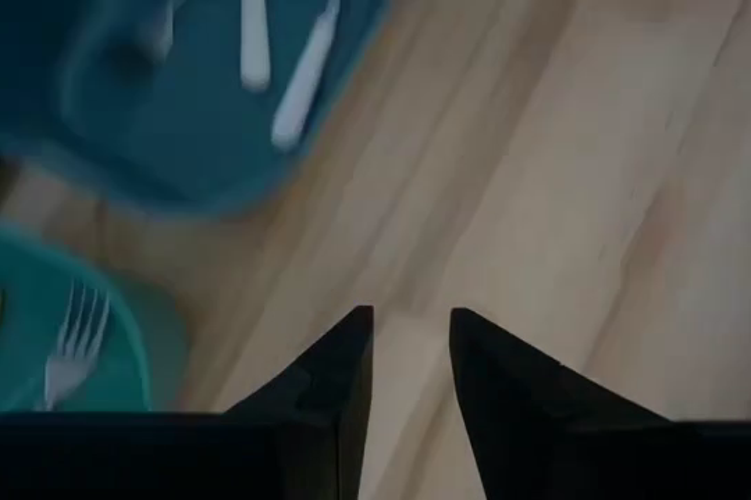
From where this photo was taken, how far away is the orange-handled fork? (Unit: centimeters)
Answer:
25.9
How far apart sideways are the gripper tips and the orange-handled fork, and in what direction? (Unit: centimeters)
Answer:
left 19.0
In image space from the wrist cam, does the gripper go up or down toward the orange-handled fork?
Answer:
down
